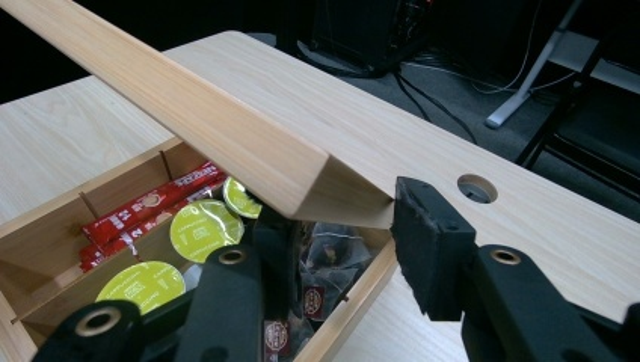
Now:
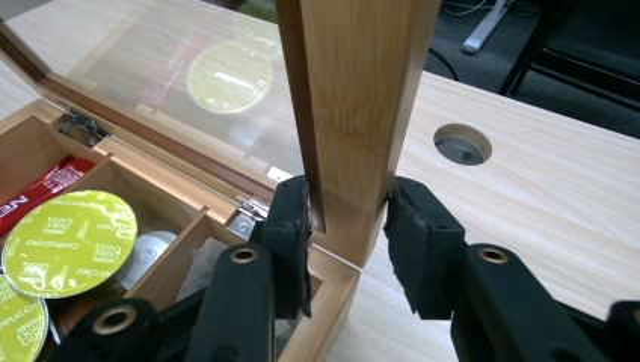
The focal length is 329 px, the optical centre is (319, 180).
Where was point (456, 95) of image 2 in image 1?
[476, 155]
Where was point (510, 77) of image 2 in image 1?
[525, 153]
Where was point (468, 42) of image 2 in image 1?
[491, 118]
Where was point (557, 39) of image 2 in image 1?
[568, 128]
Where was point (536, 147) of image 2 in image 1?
[530, 199]
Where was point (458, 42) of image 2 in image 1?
[482, 117]
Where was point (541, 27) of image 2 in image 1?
[554, 116]
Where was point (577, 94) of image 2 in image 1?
[587, 179]
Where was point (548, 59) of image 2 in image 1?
[559, 143]
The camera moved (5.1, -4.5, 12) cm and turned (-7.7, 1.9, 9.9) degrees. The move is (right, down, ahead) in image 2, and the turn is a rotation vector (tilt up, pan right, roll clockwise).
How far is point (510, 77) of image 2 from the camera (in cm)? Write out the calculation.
Match in image 1: (525, 153)
Lens distortion: small
Corrected for the turn = (525, 153) rotated by (7.7, -1.9, -9.9) degrees = (504, 74)
Parallax in x = 504 - 510 = -6 px, too small to triangulate
Depth by eye: about 91.8 cm
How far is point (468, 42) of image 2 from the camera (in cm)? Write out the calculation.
Match in image 1: (491, 118)
Lens distortion: small
Corrected for the turn = (491, 118) rotated by (7.7, -1.9, -9.9) degrees = (467, 43)
Parallax in x = 467 - 468 = -1 px, too small to triangulate
Depth by eye: about 145.9 cm
